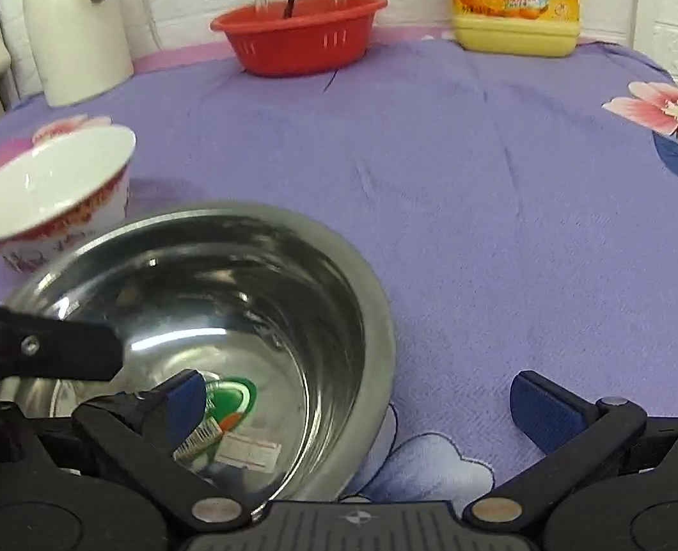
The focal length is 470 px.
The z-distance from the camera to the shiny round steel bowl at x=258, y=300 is 0.158m.
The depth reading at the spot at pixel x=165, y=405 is 0.097m.
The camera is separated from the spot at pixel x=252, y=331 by 0.159m.
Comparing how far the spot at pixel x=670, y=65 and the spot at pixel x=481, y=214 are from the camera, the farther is the spot at pixel x=670, y=65.
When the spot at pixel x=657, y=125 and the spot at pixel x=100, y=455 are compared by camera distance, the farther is the spot at pixel x=657, y=125.
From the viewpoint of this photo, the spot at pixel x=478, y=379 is 0.157m away.
